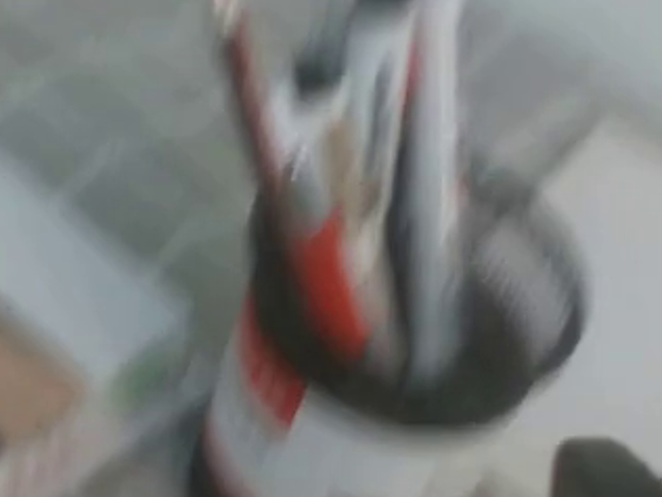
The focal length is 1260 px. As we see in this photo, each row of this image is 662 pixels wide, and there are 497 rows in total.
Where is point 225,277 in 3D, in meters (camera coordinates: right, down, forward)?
(-0.037, 0.010, 0.446)

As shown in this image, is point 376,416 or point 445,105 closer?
point 376,416

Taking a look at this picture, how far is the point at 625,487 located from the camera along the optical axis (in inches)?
4.10

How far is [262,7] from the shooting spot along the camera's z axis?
0.59 m

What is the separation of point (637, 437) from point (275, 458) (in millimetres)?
164

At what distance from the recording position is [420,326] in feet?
1.15

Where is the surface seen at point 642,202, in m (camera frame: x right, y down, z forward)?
(0.128, -0.019, 0.548)

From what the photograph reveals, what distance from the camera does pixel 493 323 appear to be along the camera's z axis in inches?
13.93

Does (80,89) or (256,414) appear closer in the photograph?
(256,414)

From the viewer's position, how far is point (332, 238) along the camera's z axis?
0.29m

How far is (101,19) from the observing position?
21.40 inches

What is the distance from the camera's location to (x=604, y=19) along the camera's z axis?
60.3 centimetres

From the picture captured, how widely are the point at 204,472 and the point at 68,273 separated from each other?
83 mm

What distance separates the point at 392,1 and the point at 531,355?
96 millimetres

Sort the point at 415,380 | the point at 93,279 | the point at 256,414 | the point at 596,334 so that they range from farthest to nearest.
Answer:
the point at 596,334
the point at 93,279
the point at 256,414
the point at 415,380

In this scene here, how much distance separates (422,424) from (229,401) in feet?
0.20

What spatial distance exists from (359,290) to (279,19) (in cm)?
30.7

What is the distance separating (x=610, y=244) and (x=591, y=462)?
41.9cm

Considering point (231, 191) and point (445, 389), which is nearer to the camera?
point (445, 389)

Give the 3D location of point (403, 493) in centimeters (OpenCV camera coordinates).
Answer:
(1.8, 6.3, 32.5)

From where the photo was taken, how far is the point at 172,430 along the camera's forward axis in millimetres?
392

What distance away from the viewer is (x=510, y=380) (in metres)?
0.32

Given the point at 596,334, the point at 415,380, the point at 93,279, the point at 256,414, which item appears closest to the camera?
the point at 415,380
